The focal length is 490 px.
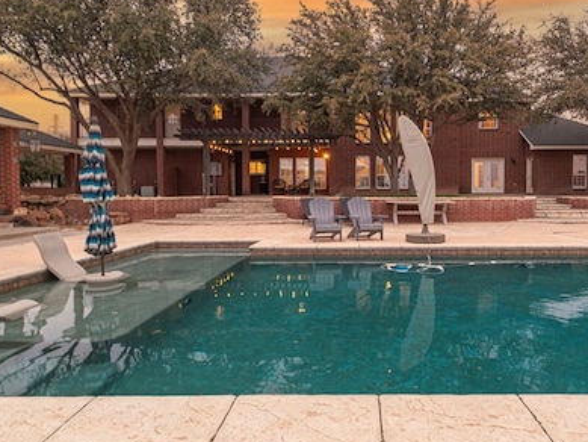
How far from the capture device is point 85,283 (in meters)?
9.29

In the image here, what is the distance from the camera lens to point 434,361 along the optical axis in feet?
16.6

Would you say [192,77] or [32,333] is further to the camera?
[192,77]

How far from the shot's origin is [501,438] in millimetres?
2858

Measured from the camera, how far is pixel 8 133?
17111 millimetres

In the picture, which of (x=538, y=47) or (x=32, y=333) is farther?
(x=538, y=47)

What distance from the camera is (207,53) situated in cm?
1983

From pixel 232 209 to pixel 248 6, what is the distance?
9.54m

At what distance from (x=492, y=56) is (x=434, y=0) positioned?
3631mm

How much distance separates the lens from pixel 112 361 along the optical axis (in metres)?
5.45

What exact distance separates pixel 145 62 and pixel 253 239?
10.1 metres

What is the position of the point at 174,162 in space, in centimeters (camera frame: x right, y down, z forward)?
(-654, -331, 2853)

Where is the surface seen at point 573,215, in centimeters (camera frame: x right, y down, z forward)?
(1139, -21, 1862)

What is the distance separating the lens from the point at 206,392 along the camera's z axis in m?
4.50

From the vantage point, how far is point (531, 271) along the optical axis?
9.41m

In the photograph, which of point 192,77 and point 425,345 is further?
point 192,77

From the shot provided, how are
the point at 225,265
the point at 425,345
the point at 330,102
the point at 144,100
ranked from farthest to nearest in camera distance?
the point at 144,100
the point at 330,102
the point at 225,265
the point at 425,345

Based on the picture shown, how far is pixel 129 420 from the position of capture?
3485mm

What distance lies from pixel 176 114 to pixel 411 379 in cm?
2540

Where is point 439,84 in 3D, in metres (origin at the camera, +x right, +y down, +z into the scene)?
(5.63, -5.31, 18.21)

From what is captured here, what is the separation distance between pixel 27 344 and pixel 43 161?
35.1 meters

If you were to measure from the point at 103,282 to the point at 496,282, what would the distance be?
23.1 ft

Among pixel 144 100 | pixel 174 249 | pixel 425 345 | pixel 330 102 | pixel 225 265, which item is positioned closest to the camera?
pixel 425 345
